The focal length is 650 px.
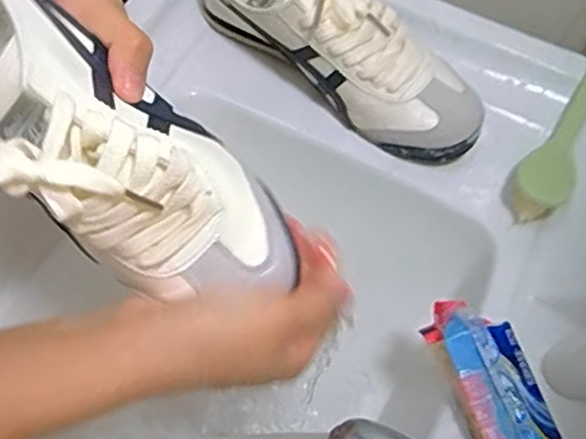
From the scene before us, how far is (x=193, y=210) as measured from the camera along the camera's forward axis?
0.998 ft

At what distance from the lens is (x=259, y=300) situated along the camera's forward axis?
0.295 meters

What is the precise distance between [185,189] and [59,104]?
2.63 inches

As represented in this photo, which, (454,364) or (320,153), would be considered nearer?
(454,364)

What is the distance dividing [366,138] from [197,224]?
26.4 centimetres

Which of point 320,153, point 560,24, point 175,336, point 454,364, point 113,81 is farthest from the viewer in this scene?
point 560,24

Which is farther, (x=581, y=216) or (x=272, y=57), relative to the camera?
(x=272, y=57)

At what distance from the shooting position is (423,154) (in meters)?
0.520

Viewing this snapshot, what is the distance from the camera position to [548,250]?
0.501m

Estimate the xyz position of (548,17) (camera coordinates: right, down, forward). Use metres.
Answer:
(0.231, -0.184, 0.647)

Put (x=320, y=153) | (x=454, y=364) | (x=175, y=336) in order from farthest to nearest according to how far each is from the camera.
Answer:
(x=320, y=153), (x=454, y=364), (x=175, y=336)

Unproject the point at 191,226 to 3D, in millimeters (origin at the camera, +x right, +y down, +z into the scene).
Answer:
(-48, 3, 306)

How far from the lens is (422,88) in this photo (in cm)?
50.8

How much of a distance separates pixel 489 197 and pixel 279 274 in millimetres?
267

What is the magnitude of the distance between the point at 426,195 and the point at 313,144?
10.3 centimetres

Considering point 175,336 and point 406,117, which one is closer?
point 175,336

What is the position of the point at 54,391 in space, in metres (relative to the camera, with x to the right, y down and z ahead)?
(-0.099, 0.071, 0.259)

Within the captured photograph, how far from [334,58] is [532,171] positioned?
0.164m

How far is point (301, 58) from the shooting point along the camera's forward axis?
1.685 feet

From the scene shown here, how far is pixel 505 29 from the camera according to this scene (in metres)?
0.580

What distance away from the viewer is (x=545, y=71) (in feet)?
1.849

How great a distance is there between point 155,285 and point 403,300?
283mm

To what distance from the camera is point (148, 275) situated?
1.027ft
